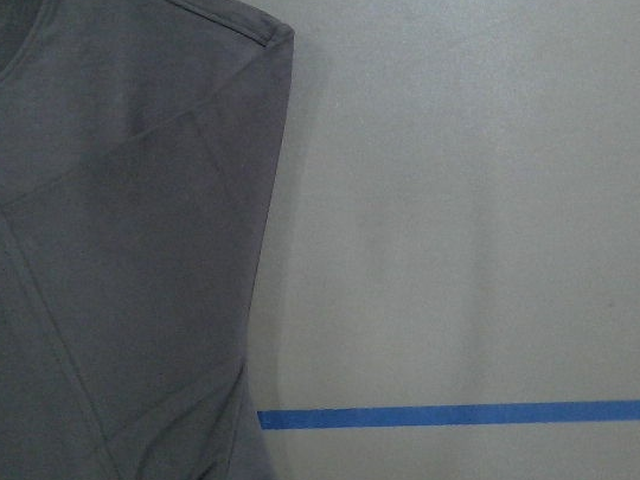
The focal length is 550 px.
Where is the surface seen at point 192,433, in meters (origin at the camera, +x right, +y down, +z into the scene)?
(-0.065, 0.099, 0.279)

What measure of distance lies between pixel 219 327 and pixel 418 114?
0.150 meters

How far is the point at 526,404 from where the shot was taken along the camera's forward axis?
0.884 feet

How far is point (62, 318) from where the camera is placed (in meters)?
0.291

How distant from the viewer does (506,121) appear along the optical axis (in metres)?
0.278

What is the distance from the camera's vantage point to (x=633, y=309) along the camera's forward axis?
267mm

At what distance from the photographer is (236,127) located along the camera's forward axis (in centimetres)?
28.9

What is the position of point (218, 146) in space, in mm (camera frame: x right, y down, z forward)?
(-53, -49, 289)

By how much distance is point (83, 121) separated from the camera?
11.68 inches

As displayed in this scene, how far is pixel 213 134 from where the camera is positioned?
289 mm

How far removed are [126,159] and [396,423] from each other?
0.197 metres

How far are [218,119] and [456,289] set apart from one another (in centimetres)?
15.2

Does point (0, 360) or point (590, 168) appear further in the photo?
point (0, 360)

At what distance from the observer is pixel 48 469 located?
287 mm

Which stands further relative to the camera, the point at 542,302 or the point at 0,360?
the point at 0,360

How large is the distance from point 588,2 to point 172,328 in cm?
27.0

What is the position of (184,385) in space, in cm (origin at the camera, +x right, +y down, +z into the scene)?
(-7.0, 7.5, 28.2)

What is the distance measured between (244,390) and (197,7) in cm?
20.3

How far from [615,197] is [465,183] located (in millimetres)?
74

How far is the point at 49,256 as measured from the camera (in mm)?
294
